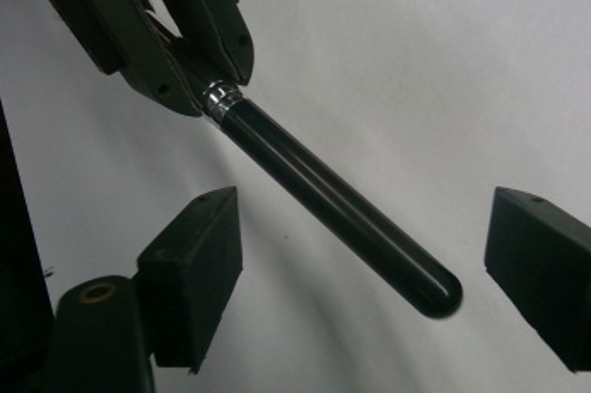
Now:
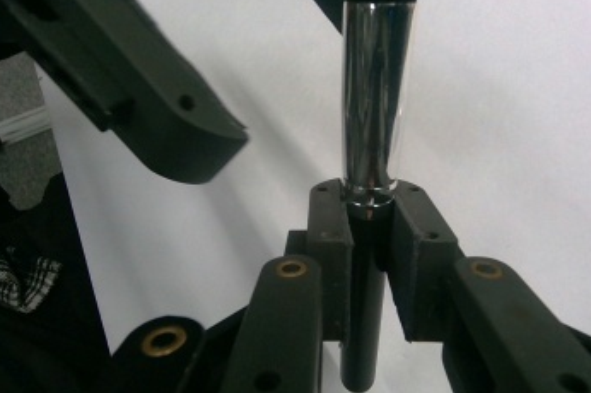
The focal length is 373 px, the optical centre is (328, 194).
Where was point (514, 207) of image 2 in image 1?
[521, 145]
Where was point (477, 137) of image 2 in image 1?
[495, 59]
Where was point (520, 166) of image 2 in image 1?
[535, 100]
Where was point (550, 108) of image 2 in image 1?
[583, 37]
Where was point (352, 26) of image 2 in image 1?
moved
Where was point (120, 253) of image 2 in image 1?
[56, 137]
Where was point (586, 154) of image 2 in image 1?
out of view
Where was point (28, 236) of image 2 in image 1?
out of view
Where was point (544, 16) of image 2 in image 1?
out of view
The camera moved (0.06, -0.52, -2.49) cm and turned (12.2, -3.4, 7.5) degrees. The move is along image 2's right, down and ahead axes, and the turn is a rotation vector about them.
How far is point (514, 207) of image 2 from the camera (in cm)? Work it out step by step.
Match in image 1: (521, 145)
Lens distortion: small
With the camera's turn undone = (521, 145) rotated by (-12.2, 3.4, -7.5) degrees = (544, 198)
Disparity in x = 544 − 514 = 30 px
Pixels from centre = 544 − 328 = 216 px
Depth = (focal length × move right − pixels from centre × move ahead) ÷ disparity = (373 × 0.06 − 216 × (-2.49)) ÷ 30 = (22.38 − (-537.84)) ÷ 30 = 560.22 ÷ 30 = 18.7 cm
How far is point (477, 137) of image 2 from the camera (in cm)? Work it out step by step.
Match in image 1: (495, 59)
Lens distortion: small
With the camera's turn undone = (495, 59) rotated by (-12.2, 3.4, -7.5) degrees = (498, 120)
Disparity in x = 498 − 477 = 21 px
Pixels from centre = 498 − 328 = 170 px
Depth = (focal length × move right − pixels from centre × move ahead) ÷ disparity = (373 × 0.06 − 170 × (-2.49)) ÷ 21 = (22.38 − (-423.3)) ÷ 21 = 445.68 ÷ 21 = 21.2 cm
